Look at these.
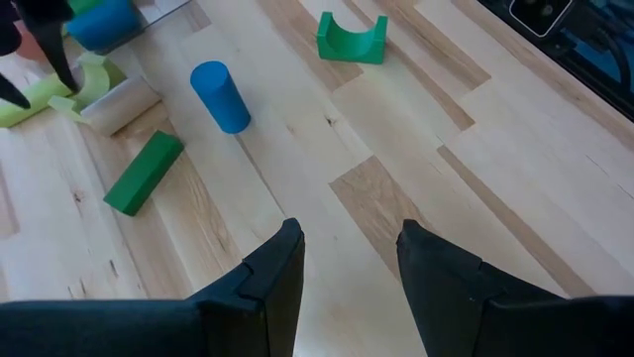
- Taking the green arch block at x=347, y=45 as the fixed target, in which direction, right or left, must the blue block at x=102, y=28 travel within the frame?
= right
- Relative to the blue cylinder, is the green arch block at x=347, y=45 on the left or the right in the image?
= right
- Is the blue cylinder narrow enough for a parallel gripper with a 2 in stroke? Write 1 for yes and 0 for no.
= 1
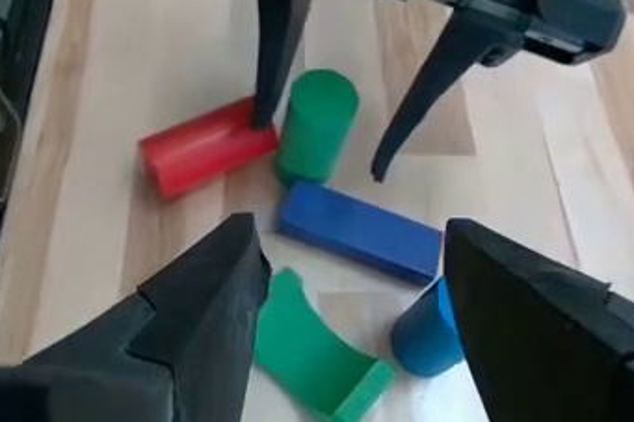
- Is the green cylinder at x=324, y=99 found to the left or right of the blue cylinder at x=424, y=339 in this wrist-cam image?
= left
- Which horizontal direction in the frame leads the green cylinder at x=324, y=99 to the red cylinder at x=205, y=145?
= left
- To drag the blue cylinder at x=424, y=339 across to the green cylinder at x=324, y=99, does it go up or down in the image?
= up
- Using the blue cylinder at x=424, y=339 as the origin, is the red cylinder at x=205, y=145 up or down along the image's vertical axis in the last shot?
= up
